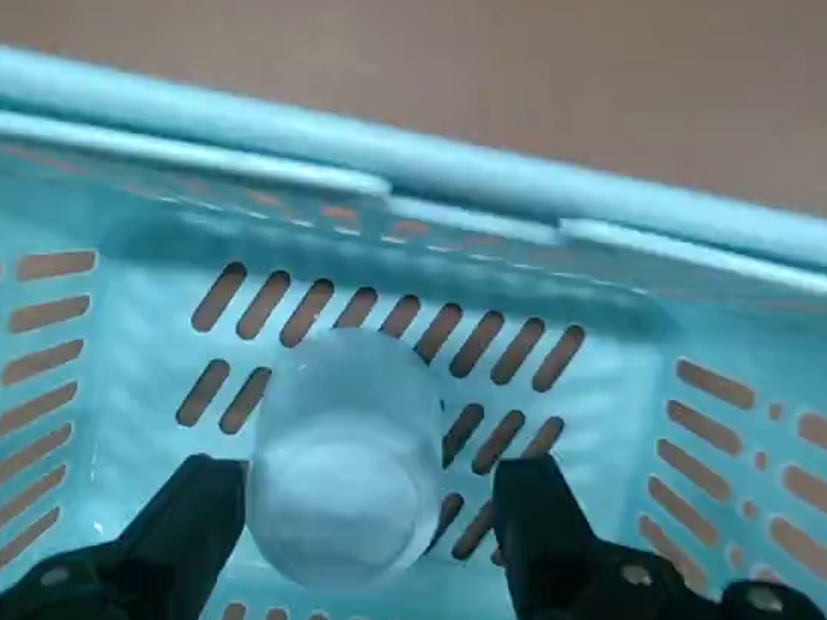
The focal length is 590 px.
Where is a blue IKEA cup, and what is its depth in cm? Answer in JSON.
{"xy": [342, 466], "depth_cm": 15.7}
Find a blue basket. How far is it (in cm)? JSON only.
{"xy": [377, 165], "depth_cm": 9.5}
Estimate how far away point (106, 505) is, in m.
0.250
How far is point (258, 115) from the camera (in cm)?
9.2
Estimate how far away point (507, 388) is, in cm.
25.7
